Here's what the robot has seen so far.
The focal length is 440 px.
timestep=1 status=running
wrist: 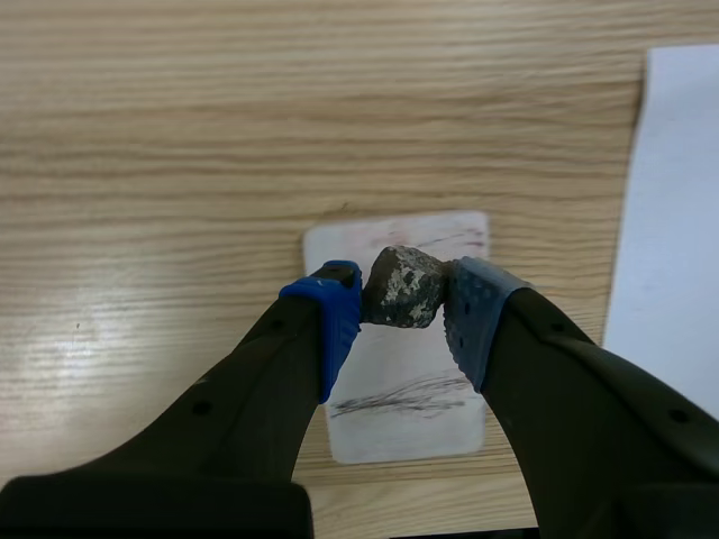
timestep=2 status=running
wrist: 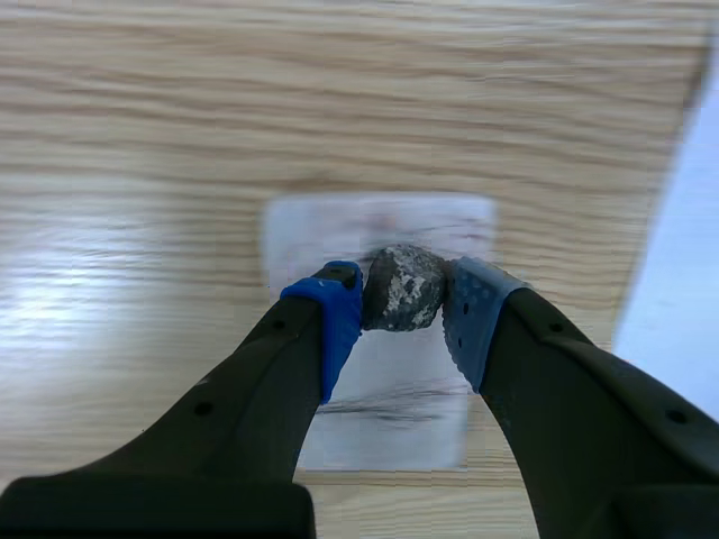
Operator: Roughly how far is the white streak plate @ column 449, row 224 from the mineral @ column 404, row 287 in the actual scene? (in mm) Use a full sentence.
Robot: The straight-line distance between the white streak plate @ column 449, row 224 and the mineral @ column 404, row 287 is 21 mm.
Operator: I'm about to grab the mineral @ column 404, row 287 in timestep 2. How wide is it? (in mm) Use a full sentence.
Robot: The breadth of the mineral @ column 404, row 287 in timestep 2 is about 23 mm.
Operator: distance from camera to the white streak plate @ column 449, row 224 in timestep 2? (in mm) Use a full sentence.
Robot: The white streak plate @ column 449, row 224 in timestep 2 appears at a camera distance of 116 mm.
